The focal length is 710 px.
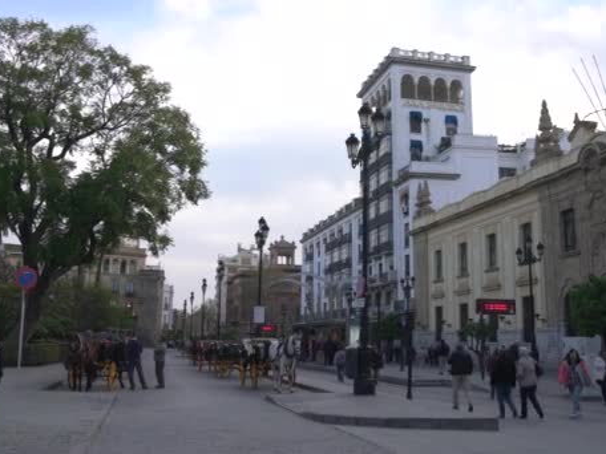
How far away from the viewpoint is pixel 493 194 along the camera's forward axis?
45.7 meters

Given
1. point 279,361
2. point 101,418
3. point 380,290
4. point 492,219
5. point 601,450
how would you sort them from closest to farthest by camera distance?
point 601,450, point 101,418, point 279,361, point 492,219, point 380,290

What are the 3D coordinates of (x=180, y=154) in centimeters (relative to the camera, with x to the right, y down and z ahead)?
(-570, -336, 3281)

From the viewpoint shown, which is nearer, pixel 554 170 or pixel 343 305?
pixel 554 170

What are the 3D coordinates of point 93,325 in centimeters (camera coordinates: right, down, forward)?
(-1634, 773, 5503)

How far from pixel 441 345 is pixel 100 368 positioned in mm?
16859

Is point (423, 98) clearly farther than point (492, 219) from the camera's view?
Yes

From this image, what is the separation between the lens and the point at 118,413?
47.0 ft

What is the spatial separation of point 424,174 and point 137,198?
36.5m

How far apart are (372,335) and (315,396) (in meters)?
31.3

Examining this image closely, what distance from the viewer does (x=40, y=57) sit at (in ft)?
100

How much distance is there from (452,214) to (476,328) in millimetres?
13217

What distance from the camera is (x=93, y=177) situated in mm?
29284

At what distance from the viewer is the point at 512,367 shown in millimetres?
15675

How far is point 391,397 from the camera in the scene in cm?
1847

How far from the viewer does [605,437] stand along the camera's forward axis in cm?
1240

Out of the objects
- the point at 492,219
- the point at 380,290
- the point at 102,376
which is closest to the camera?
the point at 102,376

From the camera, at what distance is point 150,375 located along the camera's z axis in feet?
104

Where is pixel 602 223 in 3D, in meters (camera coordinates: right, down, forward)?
(14.69, -0.16, 35.33)

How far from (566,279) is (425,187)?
19.8m

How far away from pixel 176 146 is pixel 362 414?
21563mm

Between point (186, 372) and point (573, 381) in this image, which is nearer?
point (573, 381)

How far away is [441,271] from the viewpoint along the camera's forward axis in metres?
53.0
